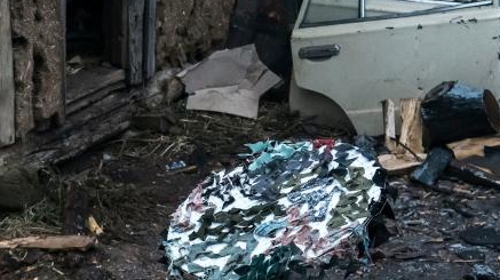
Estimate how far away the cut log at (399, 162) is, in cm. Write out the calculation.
Edges: (378, 162), (422, 162)
Actual size ≈ 29.9 cm
Size in the image = 422 - 378 = 44 px
Focal length ≈ 1310 px
Depth = focal length * actual size / size in the image = 1310 * 29.9 / 44 = 890.2 cm
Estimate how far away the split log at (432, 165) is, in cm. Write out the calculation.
Edges: (446, 147), (420, 185)
Actual size ≈ 30.6 cm
Size in the image = sqrt((446 - 420)^2 + (185 - 147)^2) = 46 px
Depth = focal length * actual size / size in the image = 1310 * 30.6 / 46 = 871.4 cm
